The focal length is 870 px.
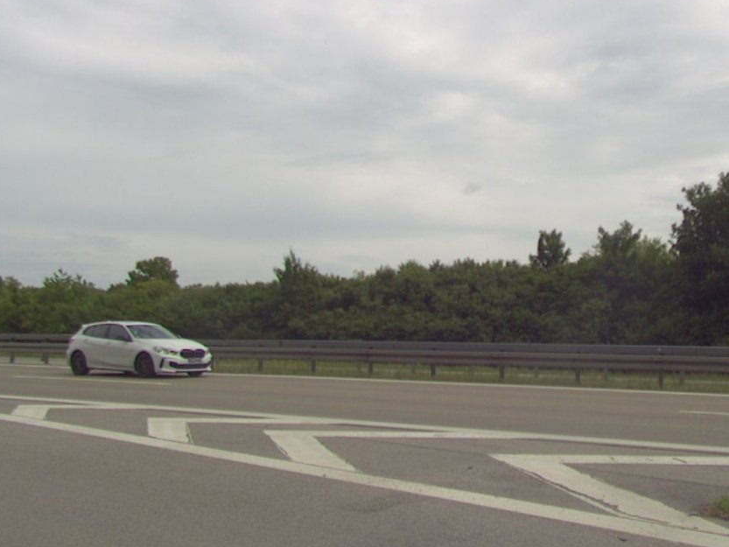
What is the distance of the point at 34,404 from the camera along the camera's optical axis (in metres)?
15.9

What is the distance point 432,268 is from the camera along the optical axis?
50436mm

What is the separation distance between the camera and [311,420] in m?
12.7

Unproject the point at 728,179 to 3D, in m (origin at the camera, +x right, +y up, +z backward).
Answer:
(16.17, 4.08, -37.30)

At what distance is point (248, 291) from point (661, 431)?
154ft

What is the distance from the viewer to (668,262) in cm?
4065

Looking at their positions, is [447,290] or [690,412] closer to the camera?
[690,412]

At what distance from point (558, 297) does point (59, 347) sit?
2497 cm

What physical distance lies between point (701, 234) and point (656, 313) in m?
4.17

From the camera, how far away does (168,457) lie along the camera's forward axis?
9.61m

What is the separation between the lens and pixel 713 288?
40.9 meters

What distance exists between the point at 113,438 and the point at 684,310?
3230cm

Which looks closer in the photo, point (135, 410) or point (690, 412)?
point (690, 412)

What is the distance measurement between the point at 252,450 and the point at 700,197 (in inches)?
1299

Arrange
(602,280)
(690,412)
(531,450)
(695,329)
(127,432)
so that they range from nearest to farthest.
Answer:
(531,450)
(127,432)
(690,412)
(695,329)
(602,280)

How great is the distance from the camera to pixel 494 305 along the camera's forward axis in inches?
1712

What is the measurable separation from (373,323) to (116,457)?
37950 mm

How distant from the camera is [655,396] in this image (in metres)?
16.9

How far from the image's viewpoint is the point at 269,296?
2119 inches

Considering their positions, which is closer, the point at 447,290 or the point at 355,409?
the point at 355,409

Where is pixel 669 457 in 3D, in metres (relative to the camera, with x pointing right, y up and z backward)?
(3.19, -1.86, -8.75)

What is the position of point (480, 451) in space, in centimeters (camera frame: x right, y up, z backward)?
(128, -191, -947)

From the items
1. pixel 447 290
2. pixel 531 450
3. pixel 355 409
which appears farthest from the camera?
pixel 447 290
